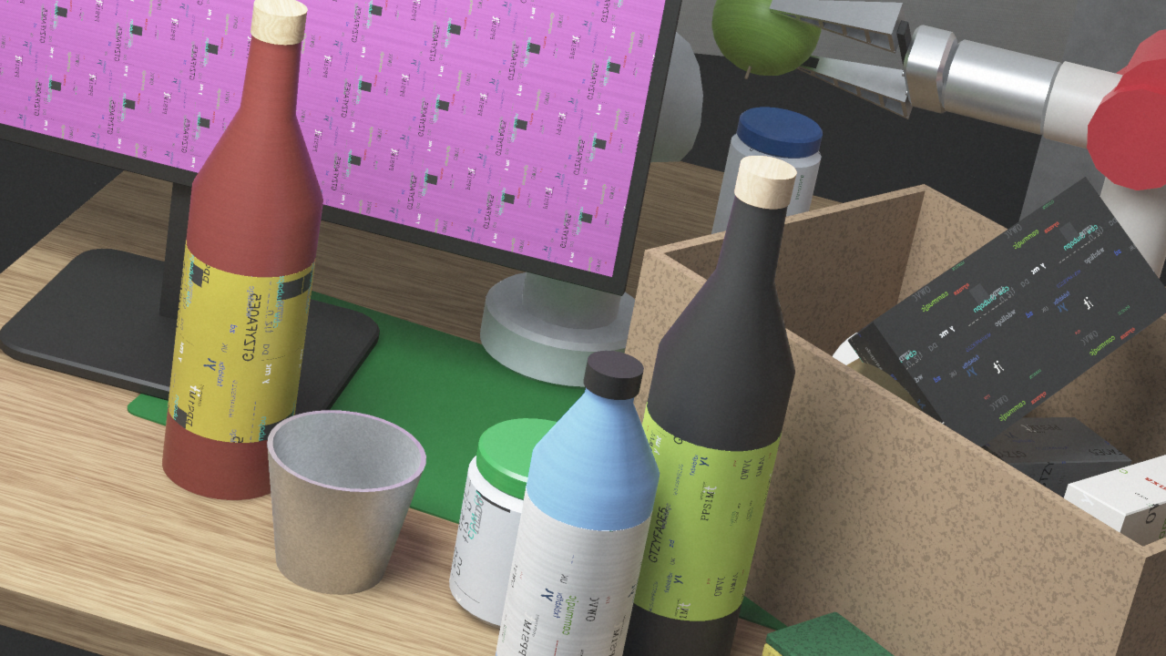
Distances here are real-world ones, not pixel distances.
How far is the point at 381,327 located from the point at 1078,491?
0.564m

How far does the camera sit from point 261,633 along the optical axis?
1.423 meters

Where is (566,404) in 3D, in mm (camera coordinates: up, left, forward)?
(-51, 11, 1718)

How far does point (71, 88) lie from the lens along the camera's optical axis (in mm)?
1646

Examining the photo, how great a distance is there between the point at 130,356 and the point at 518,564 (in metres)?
0.391

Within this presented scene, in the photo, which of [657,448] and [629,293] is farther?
[629,293]

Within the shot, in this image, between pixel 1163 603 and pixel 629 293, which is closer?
pixel 1163 603

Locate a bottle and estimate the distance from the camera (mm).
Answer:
[246,277], 1471 mm

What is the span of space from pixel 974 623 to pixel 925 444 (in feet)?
0.334

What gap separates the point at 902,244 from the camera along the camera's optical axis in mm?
1717

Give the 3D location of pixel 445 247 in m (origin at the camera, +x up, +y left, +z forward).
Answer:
(0.051, 0.087, 1.633)

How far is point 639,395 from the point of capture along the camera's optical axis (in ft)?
5.168

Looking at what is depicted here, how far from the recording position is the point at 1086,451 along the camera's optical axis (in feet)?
5.115

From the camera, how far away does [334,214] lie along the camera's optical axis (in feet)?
5.384

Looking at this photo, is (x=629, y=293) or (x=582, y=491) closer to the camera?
(x=582, y=491)

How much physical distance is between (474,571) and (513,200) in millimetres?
267

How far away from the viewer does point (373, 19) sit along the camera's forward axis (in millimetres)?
1580

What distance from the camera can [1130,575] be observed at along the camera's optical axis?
1.322m
